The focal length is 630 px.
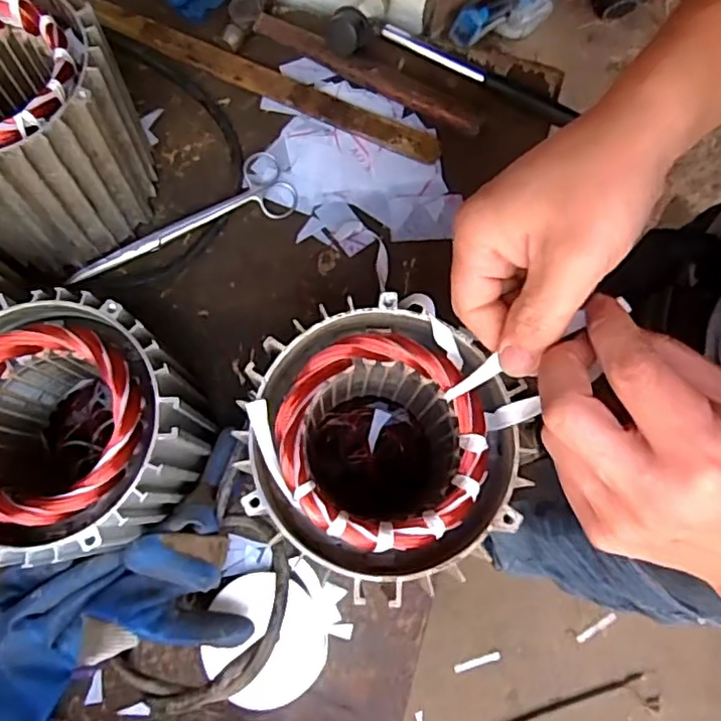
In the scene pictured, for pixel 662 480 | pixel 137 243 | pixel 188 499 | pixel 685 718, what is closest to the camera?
pixel 662 480

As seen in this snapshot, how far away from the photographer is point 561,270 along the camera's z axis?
0.259 metres

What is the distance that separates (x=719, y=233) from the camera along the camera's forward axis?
15.85 inches

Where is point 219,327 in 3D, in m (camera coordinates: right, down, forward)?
(-0.110, -0.026, 0.476)

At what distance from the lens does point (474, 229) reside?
28.0cm

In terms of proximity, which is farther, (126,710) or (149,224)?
(149,224)

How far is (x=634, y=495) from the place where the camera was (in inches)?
9.59

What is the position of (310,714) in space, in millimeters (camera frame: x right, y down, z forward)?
(-33, 224, 413)

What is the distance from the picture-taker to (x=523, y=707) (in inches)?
46.65

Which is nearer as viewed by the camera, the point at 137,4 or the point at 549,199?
the point at 549,199

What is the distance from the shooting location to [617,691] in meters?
1.184

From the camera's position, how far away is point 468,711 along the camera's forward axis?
1183 mm

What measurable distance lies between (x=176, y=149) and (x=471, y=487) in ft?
1.227

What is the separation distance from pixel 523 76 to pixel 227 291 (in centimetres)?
30.8

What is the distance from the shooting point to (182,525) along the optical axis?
1.245 feet

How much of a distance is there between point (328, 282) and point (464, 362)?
182mm

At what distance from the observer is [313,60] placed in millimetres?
527

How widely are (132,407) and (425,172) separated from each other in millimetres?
308

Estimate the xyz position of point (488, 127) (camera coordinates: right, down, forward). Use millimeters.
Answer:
(106, -194, 514)

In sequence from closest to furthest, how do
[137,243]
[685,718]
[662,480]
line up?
[662,480] < [137,243] < [685,718]

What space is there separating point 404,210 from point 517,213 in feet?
0.812

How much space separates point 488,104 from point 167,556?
16.52 inches

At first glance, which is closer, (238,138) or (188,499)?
(188,499)
